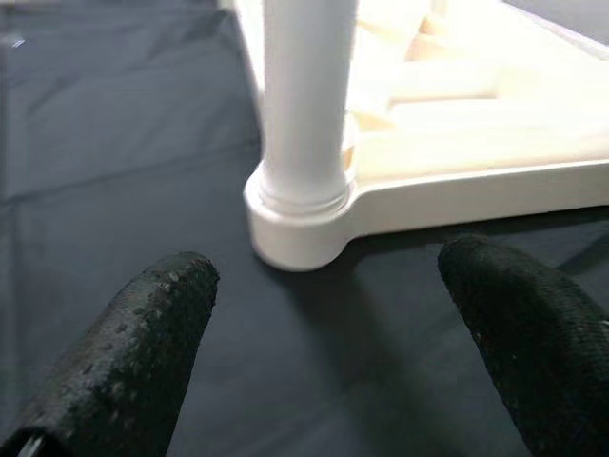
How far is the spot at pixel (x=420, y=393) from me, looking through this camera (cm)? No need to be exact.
17 centimetres.
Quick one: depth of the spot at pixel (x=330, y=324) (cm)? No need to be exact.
20 centimetres.
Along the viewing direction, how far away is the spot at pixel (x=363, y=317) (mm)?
199 millimetres.
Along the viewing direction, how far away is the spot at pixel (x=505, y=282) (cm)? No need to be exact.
8 centimetres.
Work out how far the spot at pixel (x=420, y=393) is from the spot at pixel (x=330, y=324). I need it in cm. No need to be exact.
5 centimetres.
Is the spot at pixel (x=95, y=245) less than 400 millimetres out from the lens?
Yes.
